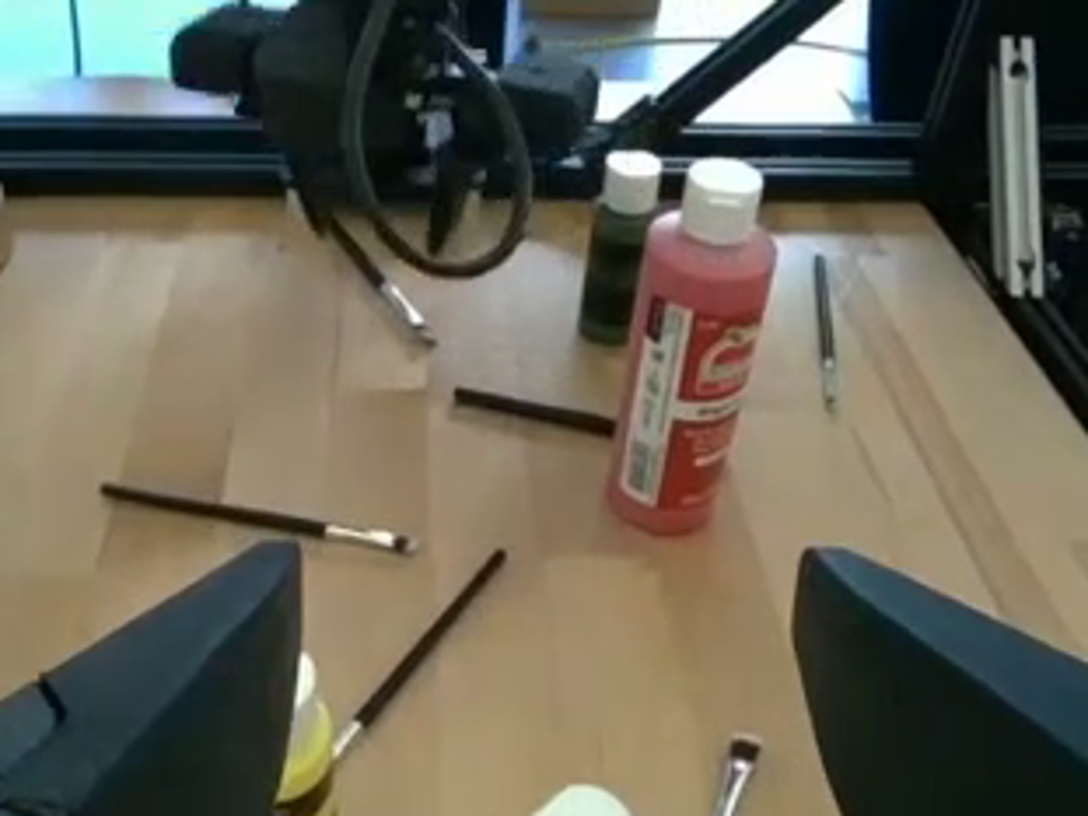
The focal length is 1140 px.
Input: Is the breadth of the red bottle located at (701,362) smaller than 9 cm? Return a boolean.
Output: True
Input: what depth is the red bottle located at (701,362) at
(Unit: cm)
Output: The red bottle located at (701,362) sits about 43.5 cm away.
